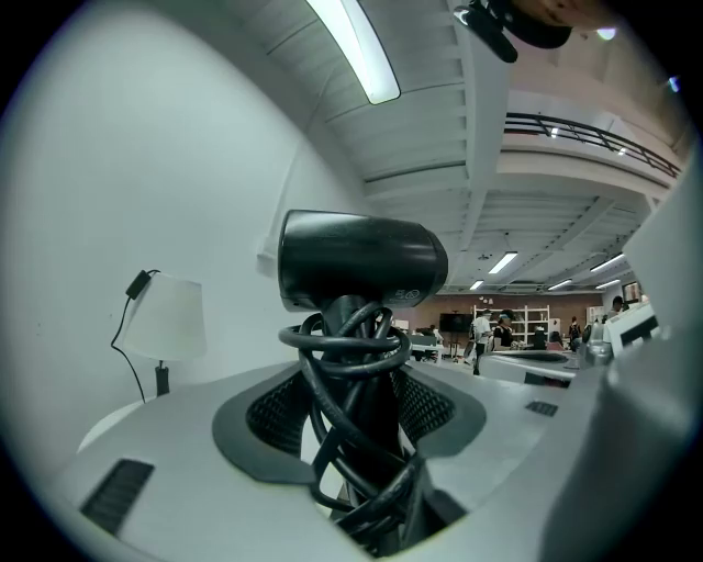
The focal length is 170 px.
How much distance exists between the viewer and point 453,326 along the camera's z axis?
4.527 metres

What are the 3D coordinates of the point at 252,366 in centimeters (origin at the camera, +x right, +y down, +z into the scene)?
(-42.0, 36.4, 60.3)

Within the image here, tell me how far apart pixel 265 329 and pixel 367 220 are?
73.9 cm

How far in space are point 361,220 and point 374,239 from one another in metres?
0.018

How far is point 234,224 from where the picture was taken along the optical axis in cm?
55.1

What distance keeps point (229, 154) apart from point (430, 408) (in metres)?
0.887

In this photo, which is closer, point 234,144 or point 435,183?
point 234,144

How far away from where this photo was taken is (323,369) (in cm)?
8.2

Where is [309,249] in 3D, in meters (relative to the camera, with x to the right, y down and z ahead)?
(-0.026, -0.020, 0.101)

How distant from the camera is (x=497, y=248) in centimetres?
265.4

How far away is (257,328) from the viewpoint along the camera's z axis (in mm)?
645

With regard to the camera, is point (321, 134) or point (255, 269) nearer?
point (255, 269)

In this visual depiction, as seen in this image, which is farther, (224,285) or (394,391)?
(224,285)

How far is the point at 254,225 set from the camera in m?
0.631

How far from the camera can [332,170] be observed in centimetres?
115.4

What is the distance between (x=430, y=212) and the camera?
2.141 m

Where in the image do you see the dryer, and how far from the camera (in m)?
[361, 258], 0.106 m

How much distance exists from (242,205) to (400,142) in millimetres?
1421
